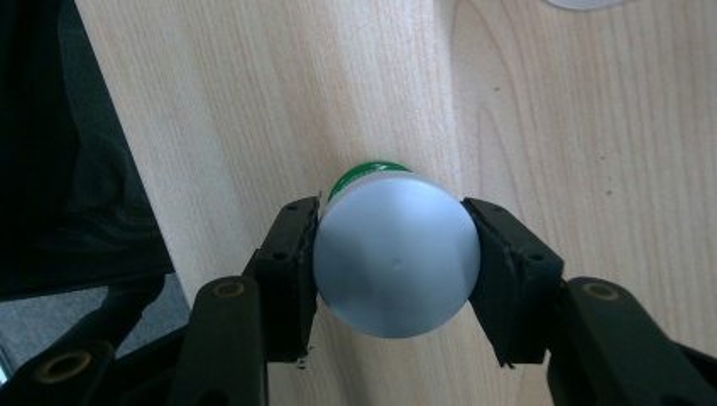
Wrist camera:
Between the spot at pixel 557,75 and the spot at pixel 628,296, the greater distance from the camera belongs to the spot at pixel 557,75.
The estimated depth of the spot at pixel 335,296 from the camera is 3.4 inches.
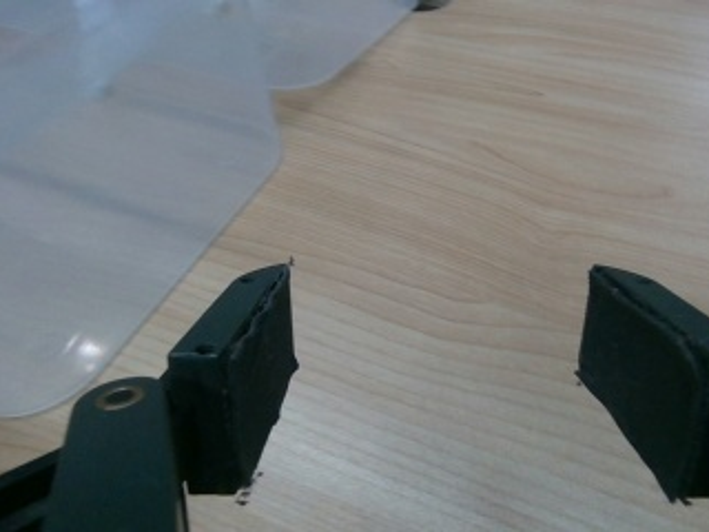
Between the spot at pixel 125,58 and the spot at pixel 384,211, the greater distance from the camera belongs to the spot at pixel 125,58.
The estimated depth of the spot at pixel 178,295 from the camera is 8.1 inches.
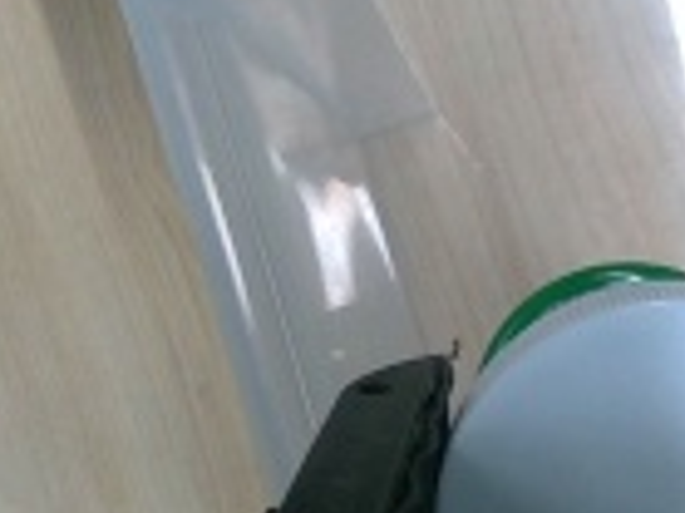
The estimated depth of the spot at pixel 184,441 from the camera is 8.8 inches.
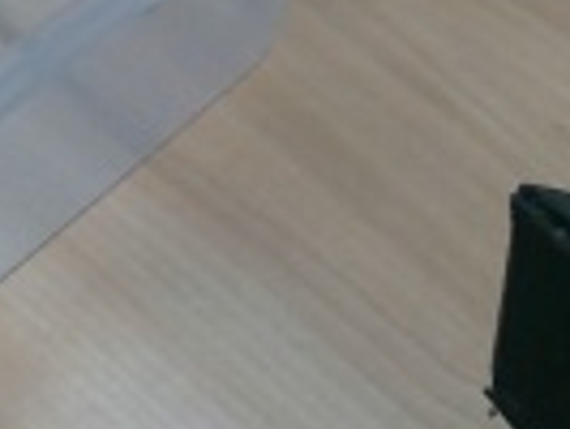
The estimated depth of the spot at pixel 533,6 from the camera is 13.9 inches.
